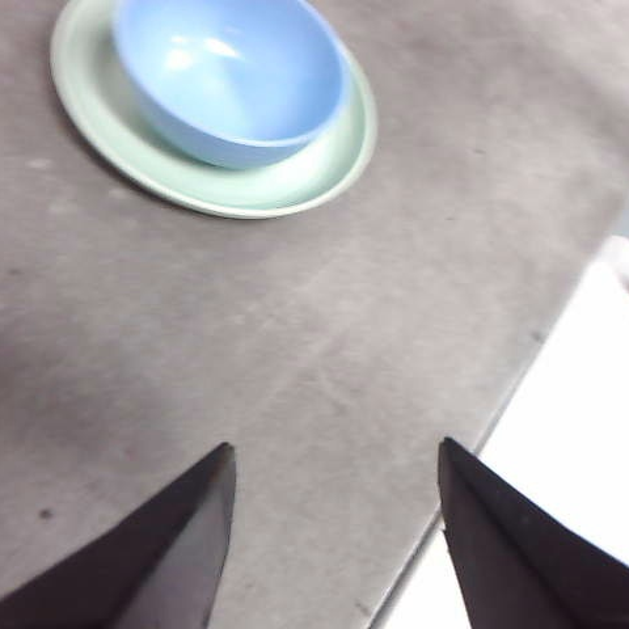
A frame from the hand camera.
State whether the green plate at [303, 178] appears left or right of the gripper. left
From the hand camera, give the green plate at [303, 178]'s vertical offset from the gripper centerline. 0.7 inches up
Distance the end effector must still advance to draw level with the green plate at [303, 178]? 11.8 inches
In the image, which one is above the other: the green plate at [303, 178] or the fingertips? the green plate at [303, 178]
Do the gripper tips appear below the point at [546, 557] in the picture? no
